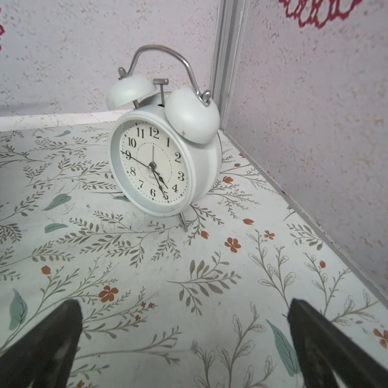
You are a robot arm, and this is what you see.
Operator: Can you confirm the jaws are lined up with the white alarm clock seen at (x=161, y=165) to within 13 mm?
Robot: No.
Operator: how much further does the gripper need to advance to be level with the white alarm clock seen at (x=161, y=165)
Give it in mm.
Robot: 140 mm.
